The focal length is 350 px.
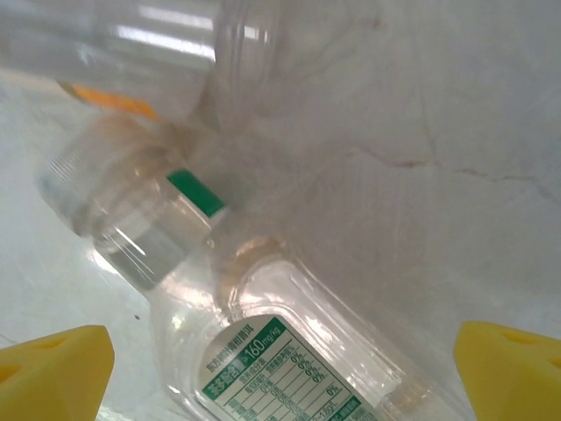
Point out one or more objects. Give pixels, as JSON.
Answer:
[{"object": "clear bottle", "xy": [272, 351]}]

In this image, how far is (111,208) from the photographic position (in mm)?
103

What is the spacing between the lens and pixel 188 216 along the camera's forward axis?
0.344 feet

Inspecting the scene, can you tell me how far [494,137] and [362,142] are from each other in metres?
0.049

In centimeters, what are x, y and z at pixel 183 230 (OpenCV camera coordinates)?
(-2.8, 0.6, 10.3)

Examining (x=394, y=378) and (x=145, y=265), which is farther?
(x=394, y=378)

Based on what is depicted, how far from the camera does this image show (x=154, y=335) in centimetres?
15.3

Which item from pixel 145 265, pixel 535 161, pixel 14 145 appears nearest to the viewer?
pixel 145 265

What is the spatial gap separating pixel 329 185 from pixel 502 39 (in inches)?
3.21

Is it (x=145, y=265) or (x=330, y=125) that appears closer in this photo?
(x=145, y=265)

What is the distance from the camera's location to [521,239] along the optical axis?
13.2 centimetres

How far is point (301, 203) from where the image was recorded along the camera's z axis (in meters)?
0.140

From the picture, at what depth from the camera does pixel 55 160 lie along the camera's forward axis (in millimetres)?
101

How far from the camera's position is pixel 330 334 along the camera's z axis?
0.475 feet

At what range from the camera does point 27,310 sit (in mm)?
159

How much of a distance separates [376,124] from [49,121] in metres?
0.137

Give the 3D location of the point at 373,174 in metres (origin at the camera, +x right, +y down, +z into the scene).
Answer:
(0.038, -0.014, 0.135)

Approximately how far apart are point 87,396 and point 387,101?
0.133 m
